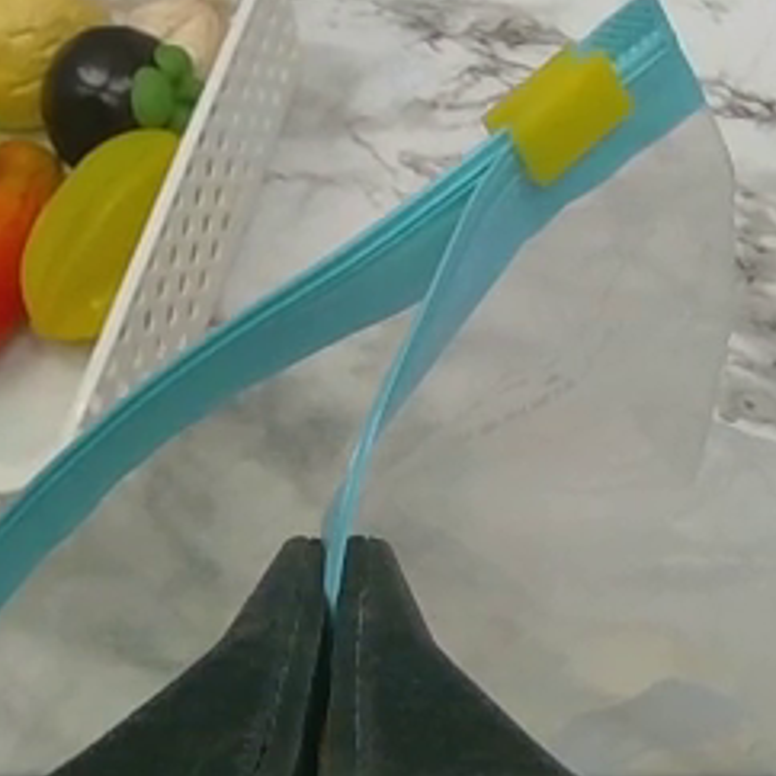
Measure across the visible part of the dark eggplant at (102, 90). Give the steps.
Real size ≈ 6.3 cm
Edge pixels: (44, 108), (191, 63)
Size in the image = √((191 − 44)² + (108 − 63)²) = 154 px
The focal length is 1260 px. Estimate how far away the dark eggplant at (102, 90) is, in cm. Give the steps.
Distance from the camera = focal length × real size / size in the image = 1260 × 6.3 / 154 = 51.5 cm
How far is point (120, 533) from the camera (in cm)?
46.1
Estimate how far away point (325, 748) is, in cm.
8.9
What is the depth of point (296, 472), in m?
0.47
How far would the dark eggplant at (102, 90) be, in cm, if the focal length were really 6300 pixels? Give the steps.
Distance from the camera = focal length × real size / size in the image = 6300 × 6.3 / 154 = 257.7 cm
